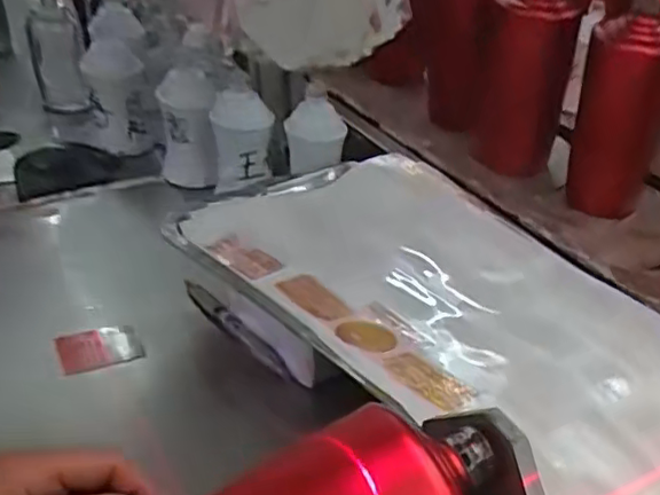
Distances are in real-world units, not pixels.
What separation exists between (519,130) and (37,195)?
0.464 meters

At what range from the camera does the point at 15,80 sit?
88.6 centimetres

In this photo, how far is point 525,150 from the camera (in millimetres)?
757

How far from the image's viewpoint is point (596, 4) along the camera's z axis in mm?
791

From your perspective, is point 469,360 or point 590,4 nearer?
point 469,360

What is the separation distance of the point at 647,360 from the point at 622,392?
0.037 m

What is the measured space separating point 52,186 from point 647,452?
0.544 meters

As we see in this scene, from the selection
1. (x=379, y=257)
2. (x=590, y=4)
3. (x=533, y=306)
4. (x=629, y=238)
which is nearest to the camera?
(x=533, y=306)

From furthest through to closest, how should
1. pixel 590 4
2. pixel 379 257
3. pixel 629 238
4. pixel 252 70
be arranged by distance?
pixel 590 4
pixel 252 70
pixel 629 238
pixel 379 257

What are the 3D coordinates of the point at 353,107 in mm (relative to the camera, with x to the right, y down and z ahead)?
(31, -146, 774)

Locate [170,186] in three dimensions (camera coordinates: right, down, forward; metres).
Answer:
(-0.144, -0.054, 0.715)

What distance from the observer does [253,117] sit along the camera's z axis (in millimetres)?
649

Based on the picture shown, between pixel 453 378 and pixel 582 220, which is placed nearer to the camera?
pixel 453 378

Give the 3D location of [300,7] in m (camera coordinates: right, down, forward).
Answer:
(-0.019, -0.206, 0.657)

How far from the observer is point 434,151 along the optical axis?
2.612 ft

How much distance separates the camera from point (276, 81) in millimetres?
689

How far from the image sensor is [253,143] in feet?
2.184

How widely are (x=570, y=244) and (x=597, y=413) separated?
238 millimetres

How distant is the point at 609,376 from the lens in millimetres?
411

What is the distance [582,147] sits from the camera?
670 mm

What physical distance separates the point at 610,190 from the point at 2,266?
542mm

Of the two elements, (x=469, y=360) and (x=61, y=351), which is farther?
(x=61, y=351)

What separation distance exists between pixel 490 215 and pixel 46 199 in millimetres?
374
